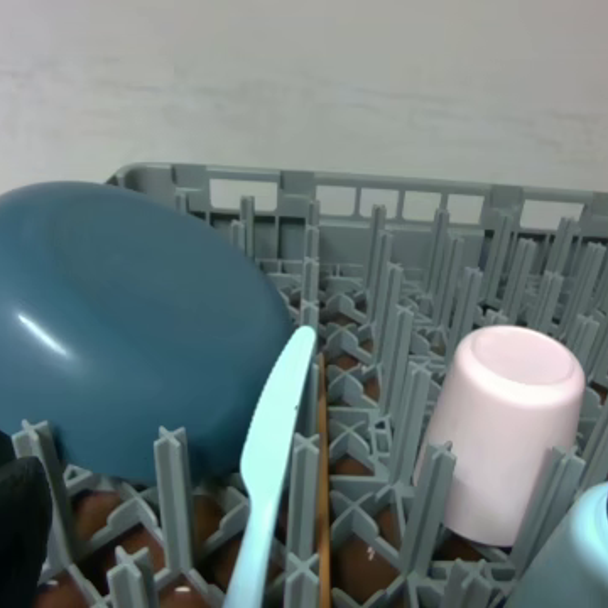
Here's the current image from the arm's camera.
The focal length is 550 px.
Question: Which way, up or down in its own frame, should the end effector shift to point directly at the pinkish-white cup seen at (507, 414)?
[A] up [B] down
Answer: [B] down

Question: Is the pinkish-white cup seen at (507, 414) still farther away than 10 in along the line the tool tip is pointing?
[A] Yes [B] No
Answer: [B] No

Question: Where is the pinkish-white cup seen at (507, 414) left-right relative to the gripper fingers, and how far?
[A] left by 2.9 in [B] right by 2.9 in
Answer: [B] right by 2.9 in

